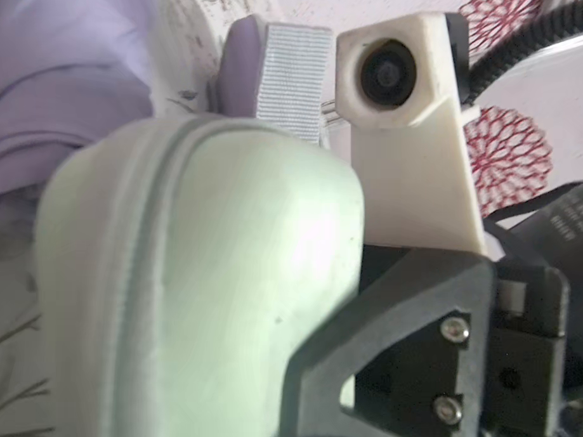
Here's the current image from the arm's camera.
**distance camera the point at [438, 316]
Tell me briefly.**
The depth is 0.108 metres.

**the point at [332, 315] further than 0.2 metres from cam
Write 1 for yes and 0 for no.**
0

**how far the point at [478, 7] from the point at [105, 91]
Tell me briefly.**
I get 0.768 metres.

**From this vantage point, how far off is the point at [141, 56]? Tell me briefly.**
The depth is 0.126 metres.

**Would you say the point at [570, 150] is behind the point at [105, 91], depth-wise, from the camera's view? Write 1 for yes and 0 for no.**
1

**the point at [184, 32] or the point at [478, 7] nearer to camera
Tell me briefly.**
The point at [184, 32], it seems.

**What is the Euclidean distance between the point at [332, 315] and the point at [184, 32]? Tell me briefly.**
About 0.220 metres apart.

